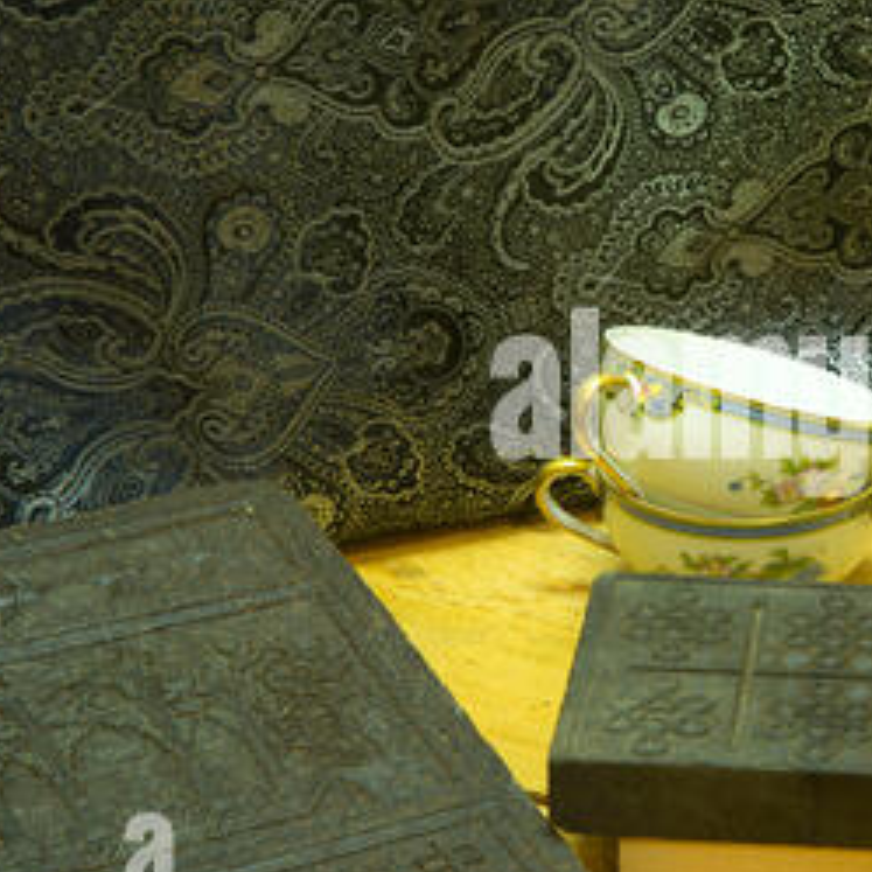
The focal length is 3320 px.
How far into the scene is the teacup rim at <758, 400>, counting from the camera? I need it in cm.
approximately 102 cm

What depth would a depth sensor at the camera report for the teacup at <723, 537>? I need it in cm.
approximately 103 cm

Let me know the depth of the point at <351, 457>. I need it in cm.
approximately 109 cm

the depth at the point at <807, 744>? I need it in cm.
approximately 92 cm

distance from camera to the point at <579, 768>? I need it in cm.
approximately 92 cm

